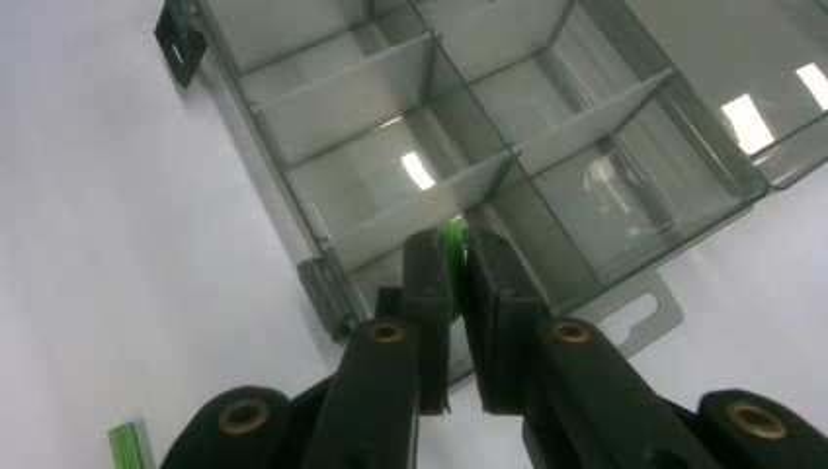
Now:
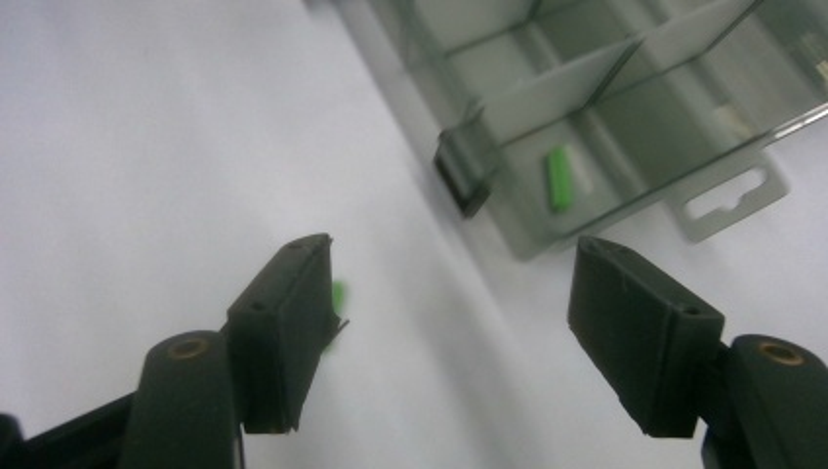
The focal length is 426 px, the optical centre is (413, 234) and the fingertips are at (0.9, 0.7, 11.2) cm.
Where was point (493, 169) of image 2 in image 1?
[345, 316]
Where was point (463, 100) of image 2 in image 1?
[311, 237]
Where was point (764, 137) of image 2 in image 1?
[659, 259]
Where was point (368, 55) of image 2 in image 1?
[245, 151]
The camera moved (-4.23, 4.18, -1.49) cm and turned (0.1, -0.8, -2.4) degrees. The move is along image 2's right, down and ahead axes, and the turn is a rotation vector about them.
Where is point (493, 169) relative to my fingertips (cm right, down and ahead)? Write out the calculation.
In image 1: (345, 316)
Lens distortion: small
Without the rotation = (345, 316) rotated by (-0.1, 0.8, 2.4) degrees = (348, 314)
Shift in x = 348 − 493 = -145 px
Pixels from centre = 348 − 413 = -65 px
Depth = (focal length × move right − pixels from centre × move ahead) ÷ shift = (426 × (-4.23) − (-65) × (-1.49)) ÷ (-145) = (-1801.98 − 96.85) ÷ (-145) = -1898.83 ÷ (-145) = 13.1 cm
Right of the camera = (x − centre x) × depth ÷ focal length = (493 − 413) × 13.1 ÷ 426 = 2.5 cm
Down from the camera = (y − centre y) × depth ÷ focal length = (169 − 234) × 13.1 ÷ 426 = -2.0 cm
Offset = (right, down, depth) − fingertips = (2.5, -2.0, 13.1) − (0.9, 0.7, 11.2) = (1.6, -2.7, 1.9) cm
Is that point where the fingertips would close? no
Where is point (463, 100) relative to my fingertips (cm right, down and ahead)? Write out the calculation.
In image 1: (311, 237)
Lens distortion: small
Without the rotation = (311, 237) rotated by (-0.1, 0.8, 2.4) degrees = (317, 234)
Shift in x = 317 − 463 = -146 px
Pixels from centre = 317 − 413 = -96 px
Depth = (focal length × move right − pixels from centre × move ahead) ÷ shift = (426 × (-4.23) − (-96) × (-1.49)) ÷ (-146) = (-1801.98 − 143.04) ÷ (-146) = -1945.02 ÷ (-146) = 13.3 cm
Right of the camera = (x − centre x) × depth ÷ focal length = (463 − 413) × 13.3 ÷ 426 = 1.6 cm
Down from the camera = (y − centre y) × depth ÷ focal length = (100 − 234) × 13.3 ÷ 426 = -4.2 cm
Offset = (right, down, depth) − fingertips = (1.6, -4.2, 13.3) − (0.9, 0.7, 11.2) = (0.7, -4.9, 2.1) cm
Is that point where the fingertips would close? no
